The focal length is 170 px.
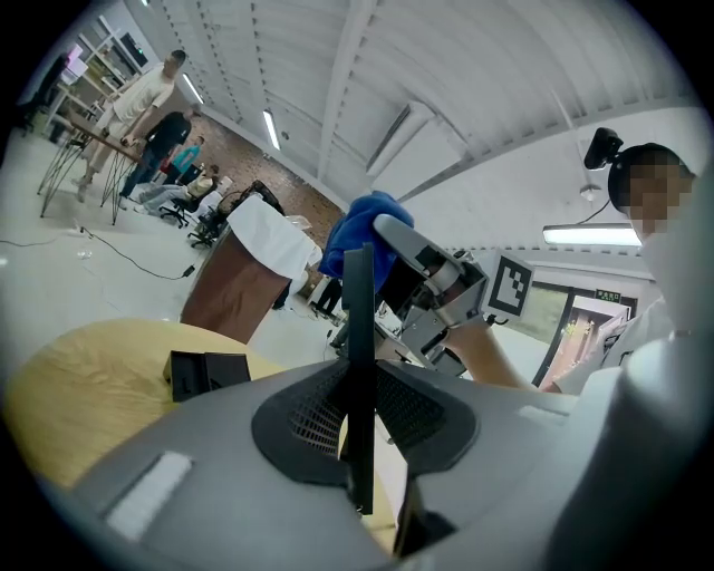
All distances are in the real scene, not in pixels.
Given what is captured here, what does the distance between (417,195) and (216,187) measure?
4.349 m

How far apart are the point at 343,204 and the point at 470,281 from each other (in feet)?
15.365

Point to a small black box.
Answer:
[205,371]

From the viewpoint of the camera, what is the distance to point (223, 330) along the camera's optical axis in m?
0.731

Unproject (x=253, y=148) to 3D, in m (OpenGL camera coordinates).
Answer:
(-2.784, 3.476, -3.321)

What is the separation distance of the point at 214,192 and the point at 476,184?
501.7cm

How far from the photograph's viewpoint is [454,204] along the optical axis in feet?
7.589

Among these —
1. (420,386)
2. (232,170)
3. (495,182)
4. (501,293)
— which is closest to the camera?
(420,386)

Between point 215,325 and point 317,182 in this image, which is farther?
point 317,182

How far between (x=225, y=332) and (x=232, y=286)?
0.273 m

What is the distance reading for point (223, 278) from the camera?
2.236ft

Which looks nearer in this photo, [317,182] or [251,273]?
[251,273]

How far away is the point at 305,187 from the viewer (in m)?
3.913

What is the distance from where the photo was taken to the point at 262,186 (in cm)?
118.1

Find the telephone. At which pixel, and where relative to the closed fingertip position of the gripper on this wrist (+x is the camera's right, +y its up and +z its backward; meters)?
(360,334), offset (-0.007, 0.020, 0.008)

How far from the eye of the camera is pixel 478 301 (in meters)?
0.141

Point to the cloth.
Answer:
(355, 229)

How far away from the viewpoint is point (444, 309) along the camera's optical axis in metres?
0.156

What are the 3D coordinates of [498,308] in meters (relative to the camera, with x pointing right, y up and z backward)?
(0.136, -0.028, -0.137)

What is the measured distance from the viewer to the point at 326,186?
13.556 ft
